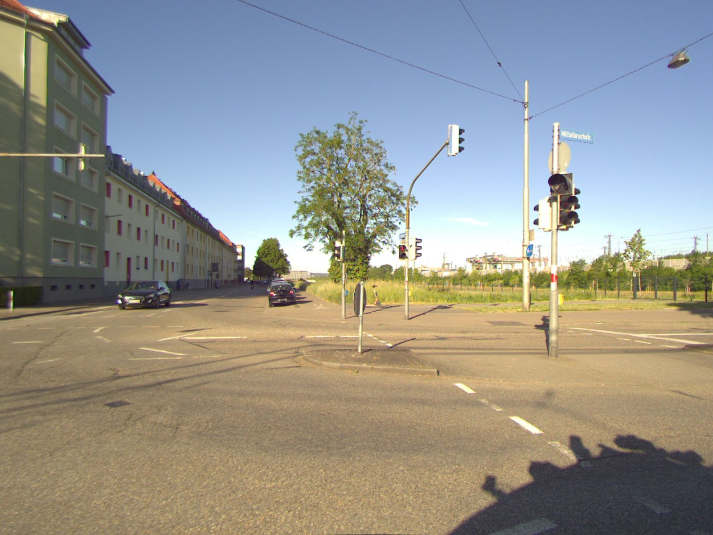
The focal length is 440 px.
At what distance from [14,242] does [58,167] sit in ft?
18.4

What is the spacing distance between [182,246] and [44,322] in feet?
192

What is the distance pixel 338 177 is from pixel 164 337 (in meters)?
32.6

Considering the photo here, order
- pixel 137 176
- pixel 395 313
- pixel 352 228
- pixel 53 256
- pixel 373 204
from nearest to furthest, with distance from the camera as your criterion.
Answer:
pixel 395 313
pixel 53 256
pixel 352 228
pixel 373 204
pixel 137 176

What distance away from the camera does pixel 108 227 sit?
39445mm

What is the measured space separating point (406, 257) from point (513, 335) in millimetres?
7214

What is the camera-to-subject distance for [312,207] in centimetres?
3767

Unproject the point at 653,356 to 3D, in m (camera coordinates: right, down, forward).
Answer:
(5.43, 1.56, 7.75)

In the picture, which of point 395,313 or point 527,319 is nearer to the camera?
point 527,319

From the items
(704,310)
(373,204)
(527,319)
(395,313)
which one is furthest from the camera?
(373,204)

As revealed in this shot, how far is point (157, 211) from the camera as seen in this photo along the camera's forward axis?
55.3m

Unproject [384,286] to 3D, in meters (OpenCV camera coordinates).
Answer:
(2.11, 1.36, 32.00)

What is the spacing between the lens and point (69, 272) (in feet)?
105

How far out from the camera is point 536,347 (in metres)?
8.58

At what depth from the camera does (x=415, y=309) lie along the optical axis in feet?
67.5

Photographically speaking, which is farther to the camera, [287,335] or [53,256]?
[53,256]

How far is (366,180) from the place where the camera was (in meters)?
38.2

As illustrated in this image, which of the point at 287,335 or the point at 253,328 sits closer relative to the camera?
the point at 287,335

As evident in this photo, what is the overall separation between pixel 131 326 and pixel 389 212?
110ft

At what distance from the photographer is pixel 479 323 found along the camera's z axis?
15.5m

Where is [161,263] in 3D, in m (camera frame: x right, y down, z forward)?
(-25.17, -0.52, 57.96)

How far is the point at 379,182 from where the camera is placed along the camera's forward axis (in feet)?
131

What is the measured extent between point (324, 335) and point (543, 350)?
461 centimetres
